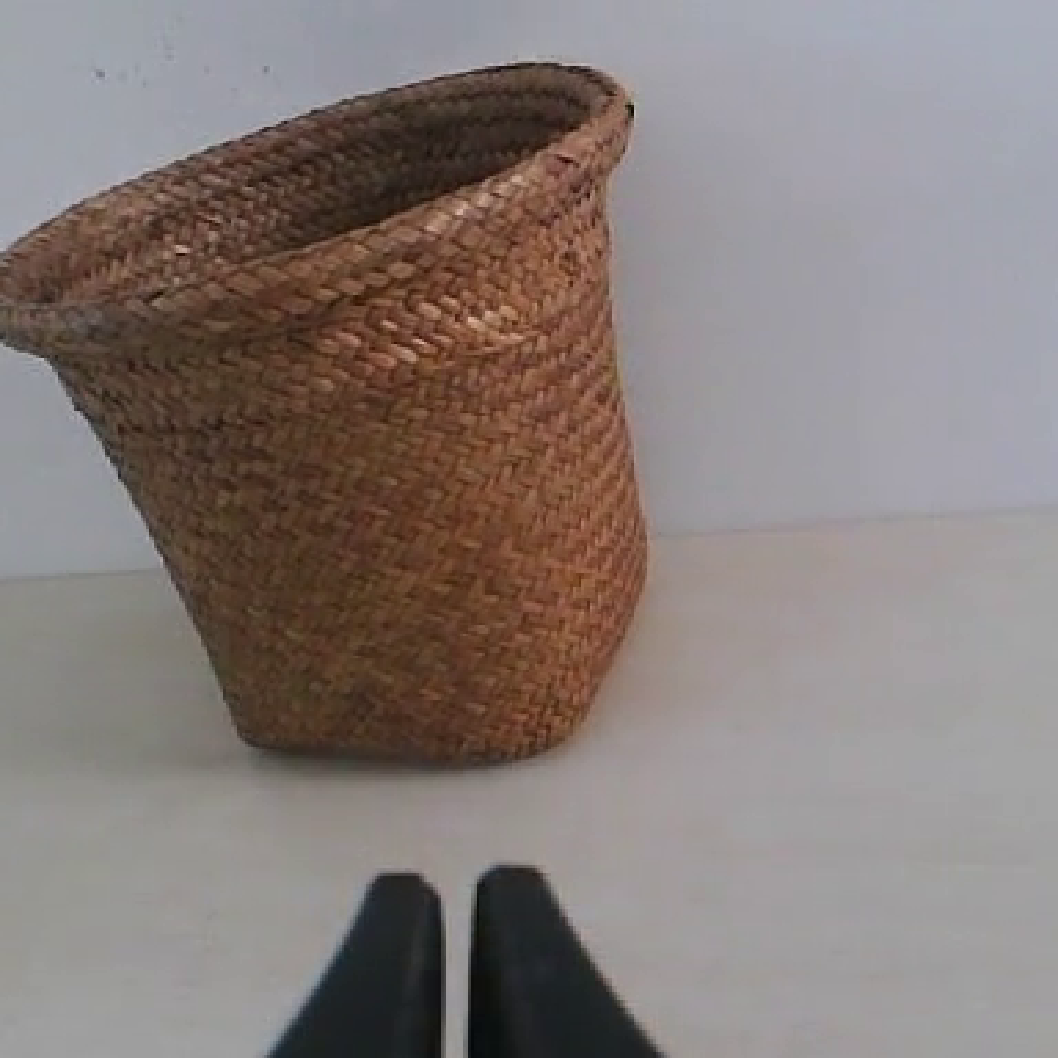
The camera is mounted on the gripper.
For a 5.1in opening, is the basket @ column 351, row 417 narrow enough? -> no
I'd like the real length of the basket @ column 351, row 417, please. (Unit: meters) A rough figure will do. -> The object referred to as the basket @ column 351, row 417 is roughly 0.31m long.
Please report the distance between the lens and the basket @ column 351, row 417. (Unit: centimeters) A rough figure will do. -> The basket @ column 351, row 417 lies at roughly 47cm from the camera.
